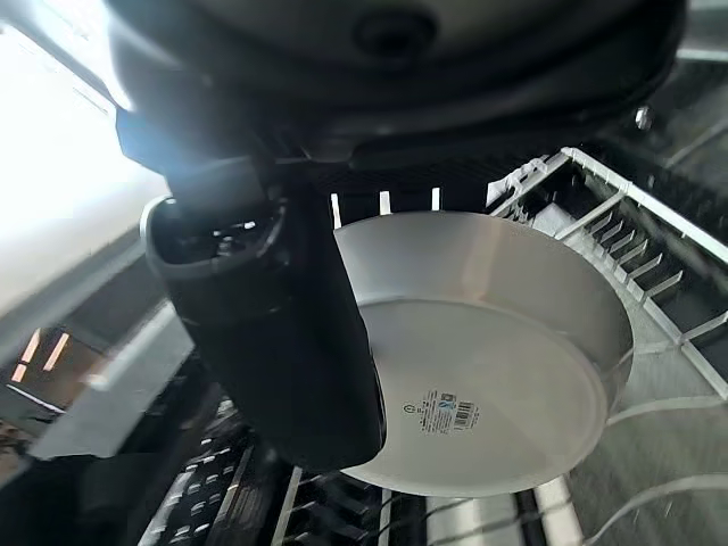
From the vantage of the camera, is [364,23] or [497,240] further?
[497,240]

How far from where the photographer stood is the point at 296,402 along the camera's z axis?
7.2 cm

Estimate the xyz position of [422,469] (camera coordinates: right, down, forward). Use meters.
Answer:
(0.026, 0.082, 0.153)

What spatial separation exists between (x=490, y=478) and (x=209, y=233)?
0.522ft

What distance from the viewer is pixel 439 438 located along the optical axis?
0.138 metres

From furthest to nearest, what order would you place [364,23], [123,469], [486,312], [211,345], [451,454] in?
[123,469], [451,454], [486,312], [211,345], [364,23]

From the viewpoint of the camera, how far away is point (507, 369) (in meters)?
0.108

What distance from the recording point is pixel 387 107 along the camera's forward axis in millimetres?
51

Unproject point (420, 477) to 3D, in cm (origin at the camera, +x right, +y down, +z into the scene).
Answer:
(2.6, 8.8, 15.7)

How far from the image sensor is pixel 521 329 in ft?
0.317

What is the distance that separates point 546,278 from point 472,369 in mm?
36

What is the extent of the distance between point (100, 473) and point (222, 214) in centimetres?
22.2

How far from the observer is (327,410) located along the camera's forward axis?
0.246ft

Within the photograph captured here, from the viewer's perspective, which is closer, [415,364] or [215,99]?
[215,99]

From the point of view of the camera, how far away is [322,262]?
6.2 cm

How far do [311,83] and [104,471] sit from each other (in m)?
0.246

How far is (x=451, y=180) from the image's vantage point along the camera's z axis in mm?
77

